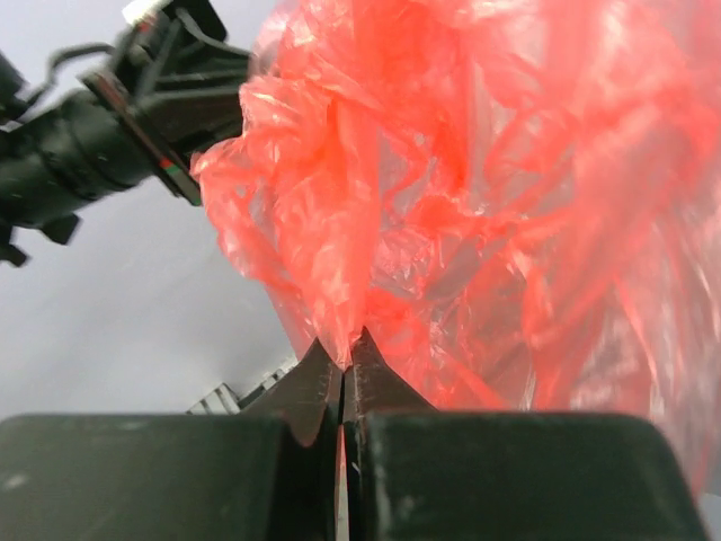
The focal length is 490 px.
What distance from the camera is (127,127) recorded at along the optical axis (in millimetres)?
231

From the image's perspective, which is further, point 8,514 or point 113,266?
point 113,266

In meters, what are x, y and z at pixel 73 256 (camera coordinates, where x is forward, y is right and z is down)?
(0.620, -0.371, -0.018)

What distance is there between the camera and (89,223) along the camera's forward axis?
2.014 feet

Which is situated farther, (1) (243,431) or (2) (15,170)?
(2) (15,170)

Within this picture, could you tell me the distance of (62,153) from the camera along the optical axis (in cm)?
25.4

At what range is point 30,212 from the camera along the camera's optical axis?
27.3 centimetres

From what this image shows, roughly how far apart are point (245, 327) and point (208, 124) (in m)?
0.63

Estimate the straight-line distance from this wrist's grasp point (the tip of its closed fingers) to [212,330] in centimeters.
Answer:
68.4

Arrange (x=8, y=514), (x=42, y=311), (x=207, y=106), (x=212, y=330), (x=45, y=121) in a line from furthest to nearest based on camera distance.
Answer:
(x=212, y=330)
(x=42, y=311)
(x=45, y=121)
(x=207, y=106)
(x=8, y=514)

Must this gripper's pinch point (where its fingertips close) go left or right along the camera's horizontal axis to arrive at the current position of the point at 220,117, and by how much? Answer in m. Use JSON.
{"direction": "left", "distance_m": 0.060}

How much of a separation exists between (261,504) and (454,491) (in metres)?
0.01

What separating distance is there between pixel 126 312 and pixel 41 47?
347mm

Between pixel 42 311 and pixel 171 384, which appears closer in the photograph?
pixel 42 311

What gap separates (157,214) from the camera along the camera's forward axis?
0.66 m

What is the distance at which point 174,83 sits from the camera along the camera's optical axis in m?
0.23

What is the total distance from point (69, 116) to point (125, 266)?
0.45 metres

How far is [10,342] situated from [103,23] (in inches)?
16.27

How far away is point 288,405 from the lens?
8.5 centimetres

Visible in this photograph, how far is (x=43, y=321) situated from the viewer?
2.076 ft

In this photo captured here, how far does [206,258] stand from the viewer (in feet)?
2.38

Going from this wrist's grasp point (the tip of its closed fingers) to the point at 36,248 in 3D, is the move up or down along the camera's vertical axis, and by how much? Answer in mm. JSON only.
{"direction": "up", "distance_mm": 47}

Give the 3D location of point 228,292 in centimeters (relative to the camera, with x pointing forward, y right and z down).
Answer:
(77.2, -21.1, 3.5)

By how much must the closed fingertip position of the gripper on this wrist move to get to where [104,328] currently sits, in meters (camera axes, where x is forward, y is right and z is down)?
(0.534, -0.359, 0.063)

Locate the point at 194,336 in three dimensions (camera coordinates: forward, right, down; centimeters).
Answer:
(77.3, -26.6, 10.5)

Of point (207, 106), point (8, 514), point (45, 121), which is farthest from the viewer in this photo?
point (45, 121)
